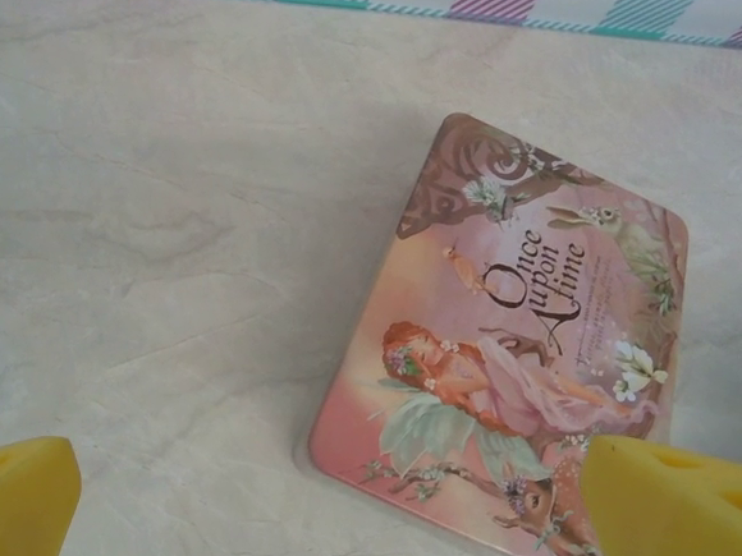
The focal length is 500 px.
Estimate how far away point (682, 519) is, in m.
0.07
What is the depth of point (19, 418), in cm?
29.3
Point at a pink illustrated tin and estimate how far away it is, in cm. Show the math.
Position in the image: (518, 329)
Edges: (375, 287), (669, 414)
Size in pixels = √((669 - 375)² + (414 - 287)²) = 320 px
Real size ≈ 17.7 cm
Depth = focal length × real size / size in pixels = 500 × 17.7 / 320 = 27.7 cm
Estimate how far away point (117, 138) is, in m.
0.38
